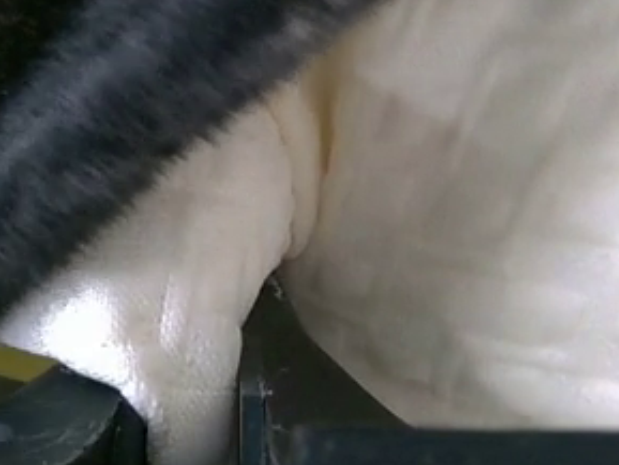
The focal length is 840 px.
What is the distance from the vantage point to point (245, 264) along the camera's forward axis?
104 mm

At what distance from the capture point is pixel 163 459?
0.286 feet

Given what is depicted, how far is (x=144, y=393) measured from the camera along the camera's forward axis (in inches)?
3.41

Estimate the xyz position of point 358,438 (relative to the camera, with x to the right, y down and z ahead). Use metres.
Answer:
(0.002, 0.008, 0.035)

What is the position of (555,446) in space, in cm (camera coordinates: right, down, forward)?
(1.0, 0.8, 3.5)

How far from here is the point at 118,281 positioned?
0.304 ft

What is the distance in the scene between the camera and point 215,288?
9.9 centimetres

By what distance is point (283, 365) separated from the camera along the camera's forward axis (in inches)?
3.75

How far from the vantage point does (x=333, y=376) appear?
9.3 cm

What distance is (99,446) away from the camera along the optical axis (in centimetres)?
6.9

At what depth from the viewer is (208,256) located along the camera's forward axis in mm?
100

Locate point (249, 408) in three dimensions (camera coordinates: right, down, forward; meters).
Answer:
(-0.006, 0.017, 0.084)
